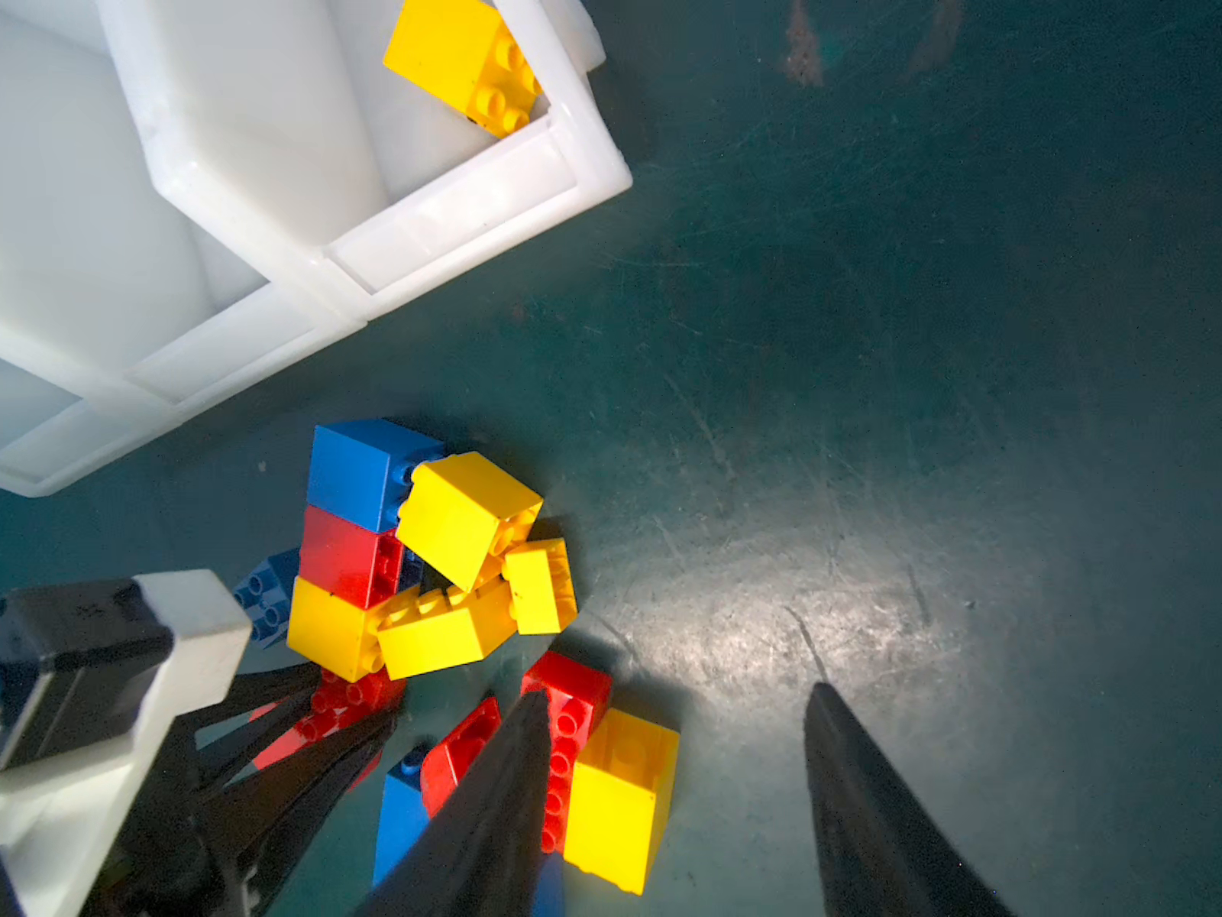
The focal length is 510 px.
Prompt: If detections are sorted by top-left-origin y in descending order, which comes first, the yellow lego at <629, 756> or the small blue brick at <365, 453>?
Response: the yellow lego

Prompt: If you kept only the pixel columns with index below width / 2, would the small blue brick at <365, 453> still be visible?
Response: yes

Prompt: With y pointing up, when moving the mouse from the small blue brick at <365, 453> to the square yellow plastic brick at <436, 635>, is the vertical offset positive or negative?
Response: negative

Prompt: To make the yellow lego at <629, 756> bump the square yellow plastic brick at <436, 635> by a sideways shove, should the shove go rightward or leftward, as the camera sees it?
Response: leftward

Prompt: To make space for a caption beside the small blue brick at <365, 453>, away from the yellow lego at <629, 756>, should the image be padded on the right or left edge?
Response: left

